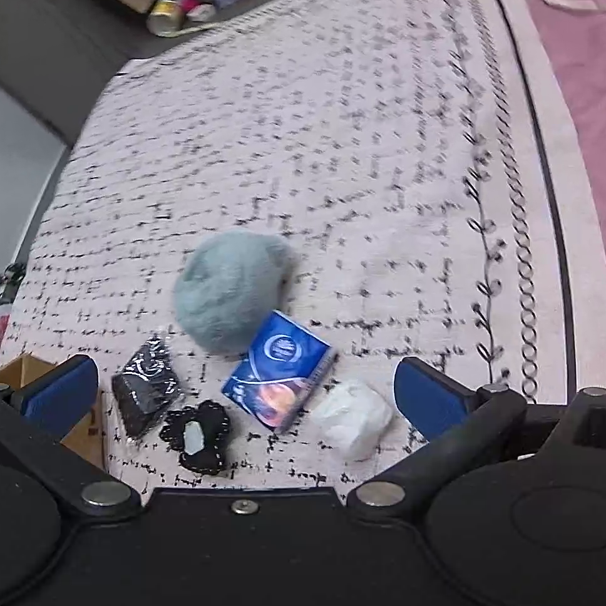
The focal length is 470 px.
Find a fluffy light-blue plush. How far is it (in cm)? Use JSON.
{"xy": [229, 283], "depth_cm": 31.7}
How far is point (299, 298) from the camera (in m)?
0.344
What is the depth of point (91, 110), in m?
1.612
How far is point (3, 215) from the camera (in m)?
1.519
